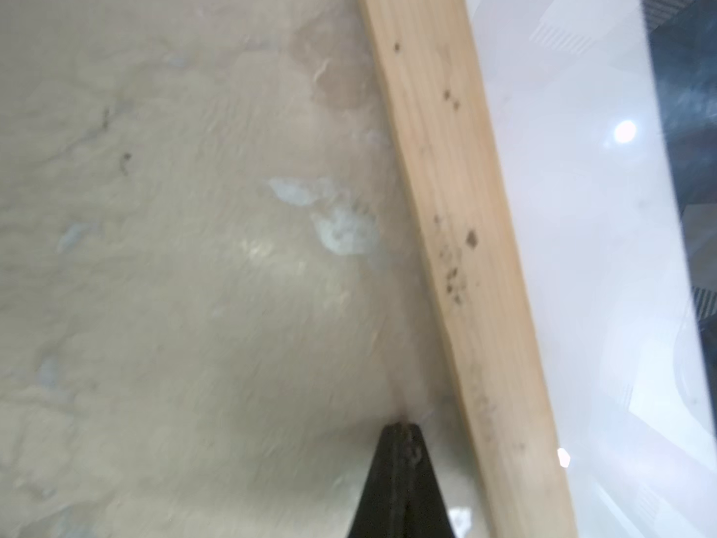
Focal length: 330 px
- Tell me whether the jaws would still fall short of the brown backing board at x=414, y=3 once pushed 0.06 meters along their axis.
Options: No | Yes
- No
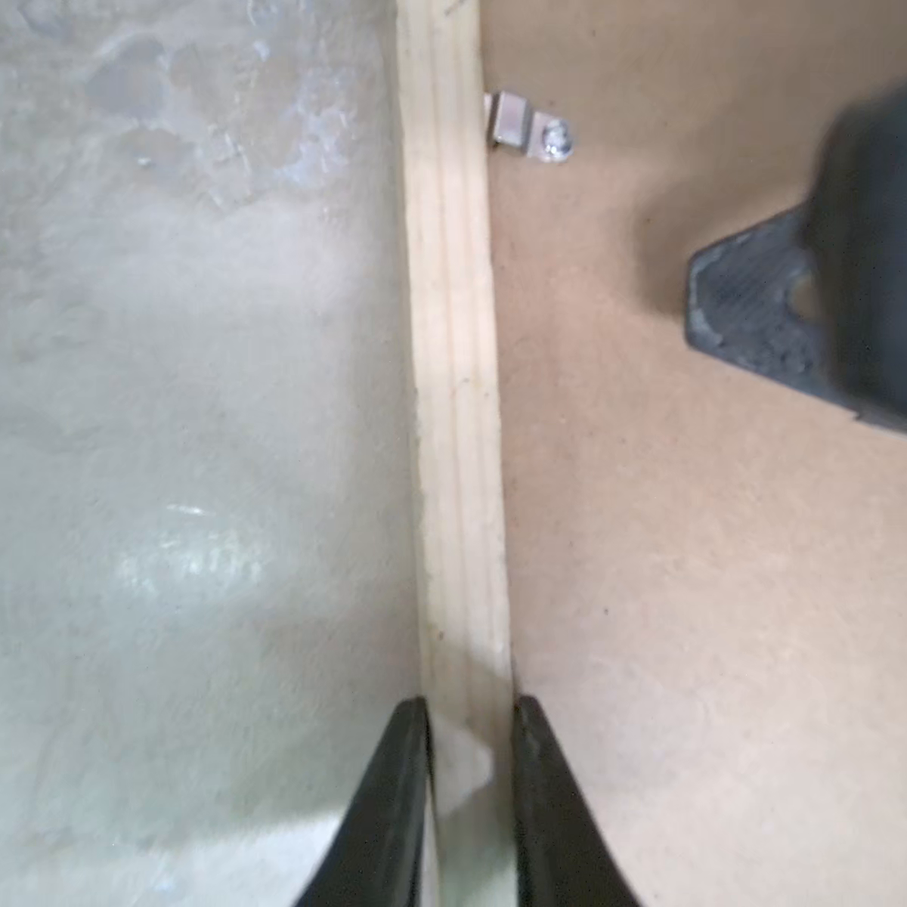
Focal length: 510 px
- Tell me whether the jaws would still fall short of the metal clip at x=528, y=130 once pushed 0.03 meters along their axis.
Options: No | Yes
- Yes
